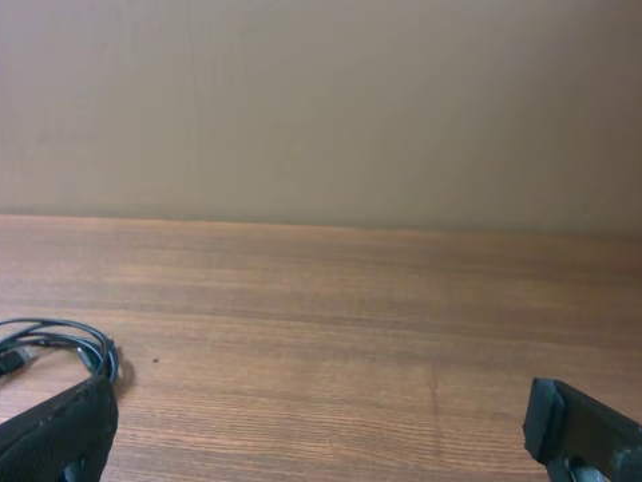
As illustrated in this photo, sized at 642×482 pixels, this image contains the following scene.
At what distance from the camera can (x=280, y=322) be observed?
1.408 feet

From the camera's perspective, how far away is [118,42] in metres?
0.561

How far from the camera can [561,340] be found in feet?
1.318

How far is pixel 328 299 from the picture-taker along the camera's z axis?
0.466m

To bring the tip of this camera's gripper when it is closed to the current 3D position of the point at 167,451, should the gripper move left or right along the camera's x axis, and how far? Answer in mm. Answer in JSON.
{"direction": "left", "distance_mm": 106}

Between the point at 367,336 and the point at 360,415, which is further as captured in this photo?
the point at 367,336

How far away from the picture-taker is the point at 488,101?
21.90 inches

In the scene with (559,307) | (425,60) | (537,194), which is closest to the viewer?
(559,307)

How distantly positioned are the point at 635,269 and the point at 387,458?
0.429m

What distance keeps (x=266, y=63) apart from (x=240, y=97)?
0.187ft

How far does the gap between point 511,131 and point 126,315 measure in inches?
20.39

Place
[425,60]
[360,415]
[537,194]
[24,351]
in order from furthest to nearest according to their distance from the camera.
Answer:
[537,194]
[425,60]
[24,351]
[360,415]

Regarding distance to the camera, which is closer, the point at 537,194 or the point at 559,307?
the point at 559,307

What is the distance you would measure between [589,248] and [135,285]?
1.894ft

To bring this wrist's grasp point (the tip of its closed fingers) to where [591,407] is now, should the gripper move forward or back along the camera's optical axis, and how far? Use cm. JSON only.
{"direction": "back", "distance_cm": 1.9}

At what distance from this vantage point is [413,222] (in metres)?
0.639

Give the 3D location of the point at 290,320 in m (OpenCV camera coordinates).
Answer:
(-0.029, 0.079, 0.432)

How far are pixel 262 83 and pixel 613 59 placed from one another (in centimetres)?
43.9

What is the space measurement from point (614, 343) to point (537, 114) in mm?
306

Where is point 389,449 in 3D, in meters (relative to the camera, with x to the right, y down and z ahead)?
(0.048, 0.144, 0.298)

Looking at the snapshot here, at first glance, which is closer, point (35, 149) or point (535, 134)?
point (535, 134)

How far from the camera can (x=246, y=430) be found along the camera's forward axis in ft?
1.028

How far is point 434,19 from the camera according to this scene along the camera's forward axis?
51.9cm

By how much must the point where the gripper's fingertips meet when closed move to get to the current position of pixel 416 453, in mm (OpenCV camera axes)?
(64, 111, 201)

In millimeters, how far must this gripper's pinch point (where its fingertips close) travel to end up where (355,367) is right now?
288

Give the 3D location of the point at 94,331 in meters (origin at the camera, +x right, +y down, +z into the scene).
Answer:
(-0.202, 0.080, 0.388)

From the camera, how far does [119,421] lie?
1.050ft
